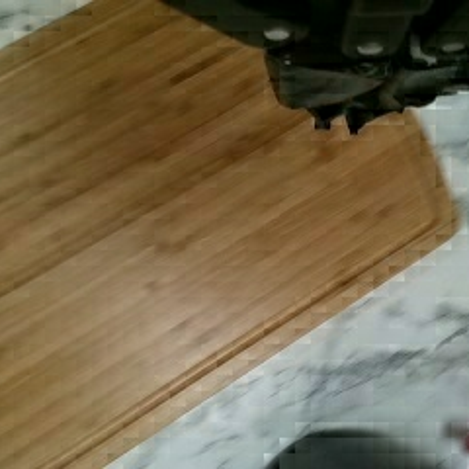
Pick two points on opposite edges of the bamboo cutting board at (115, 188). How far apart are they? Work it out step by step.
Real size ~ 29.4 cm
Edges: (33, 33), (221, 385)
Size in the image = sqrt((221 - 33)**2 + (385 - 33)**2) = 399 px
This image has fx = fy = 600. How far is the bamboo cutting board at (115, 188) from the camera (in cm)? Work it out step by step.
Distance = focal length * real size / size in the image = 600 * 29.4 / 399 = 44.2 cm
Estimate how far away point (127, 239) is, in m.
0.432
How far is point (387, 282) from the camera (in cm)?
46.4
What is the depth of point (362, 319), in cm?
45.8
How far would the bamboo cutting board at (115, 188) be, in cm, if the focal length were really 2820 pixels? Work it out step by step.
Distance = focal length * real size / size in the image = 2820 * 29.4 / 399 = 207.8 cm
